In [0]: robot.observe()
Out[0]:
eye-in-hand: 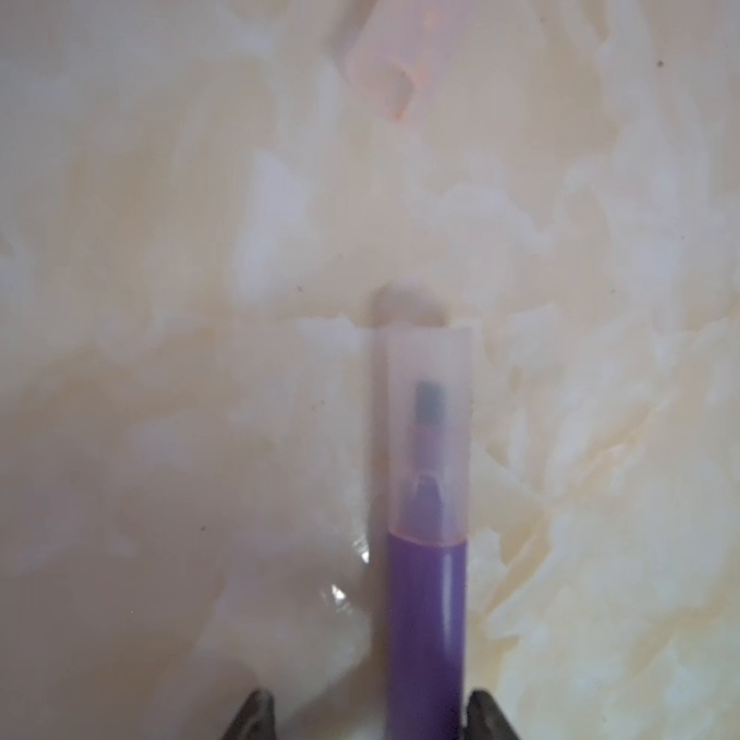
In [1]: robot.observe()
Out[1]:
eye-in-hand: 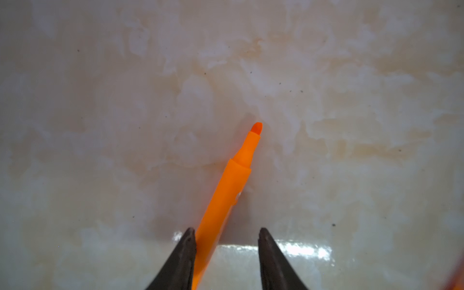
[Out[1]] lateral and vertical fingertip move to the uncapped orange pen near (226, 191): 0.0 in right / 0.8 in up
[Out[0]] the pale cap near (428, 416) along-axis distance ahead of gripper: 1.1 in
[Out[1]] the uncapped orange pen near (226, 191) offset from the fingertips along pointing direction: 0.5 in
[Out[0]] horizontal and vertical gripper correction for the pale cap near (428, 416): 0.5 in right / 1.8 in up
